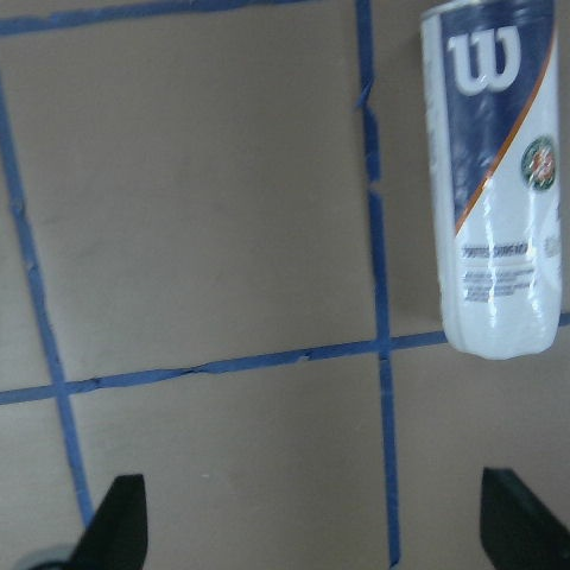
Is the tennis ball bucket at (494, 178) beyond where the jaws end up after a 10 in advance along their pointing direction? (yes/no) No
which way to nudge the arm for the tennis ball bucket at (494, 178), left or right right
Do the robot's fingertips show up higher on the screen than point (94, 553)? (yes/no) Yes
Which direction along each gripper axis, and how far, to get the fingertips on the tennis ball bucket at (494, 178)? 4.7 in right, 4.1 in up and 6.6 in forward
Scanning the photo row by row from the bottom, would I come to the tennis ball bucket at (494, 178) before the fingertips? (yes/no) No
